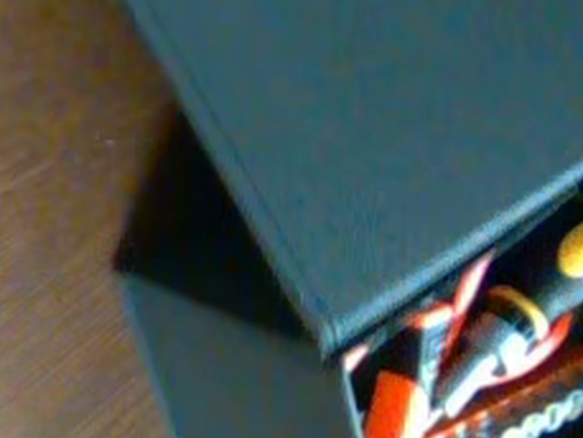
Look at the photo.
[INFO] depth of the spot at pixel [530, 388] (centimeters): 33
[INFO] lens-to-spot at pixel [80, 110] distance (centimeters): 20
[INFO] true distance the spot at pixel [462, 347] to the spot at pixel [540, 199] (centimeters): 12
